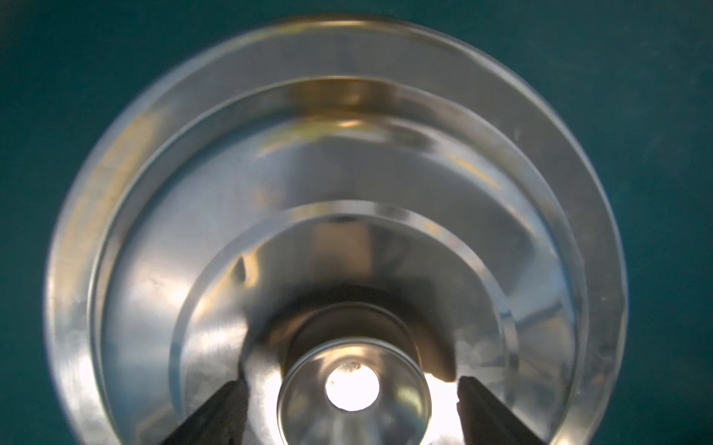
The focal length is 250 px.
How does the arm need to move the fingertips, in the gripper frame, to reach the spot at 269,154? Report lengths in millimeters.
left: 33 millimetres, up: 69 millimetres, forward: 38 millimetres

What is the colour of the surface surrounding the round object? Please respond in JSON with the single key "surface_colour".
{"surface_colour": "dark green"}

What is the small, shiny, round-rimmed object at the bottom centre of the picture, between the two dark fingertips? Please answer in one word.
Cup

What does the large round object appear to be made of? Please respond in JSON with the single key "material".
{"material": "metal"}

